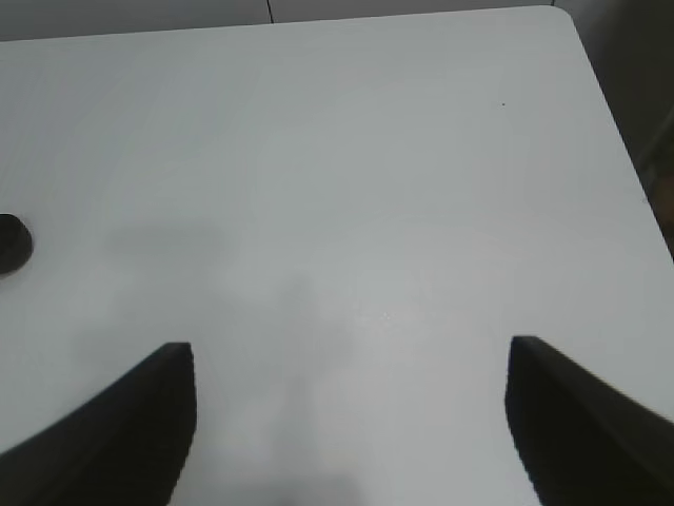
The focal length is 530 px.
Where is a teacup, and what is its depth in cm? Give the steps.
Position in the image: (12, 241)
Edges: (16, 217), (16, 270)
Size in the image = 270 - 217 = 53 px
Real size ≈ 4.1 cm
Depth = focal length · real size / size in the image = 530 · 4.1 / 53 = 41.0 cm
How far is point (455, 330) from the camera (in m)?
0.379
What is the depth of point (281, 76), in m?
0.559
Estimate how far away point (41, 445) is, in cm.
7.6
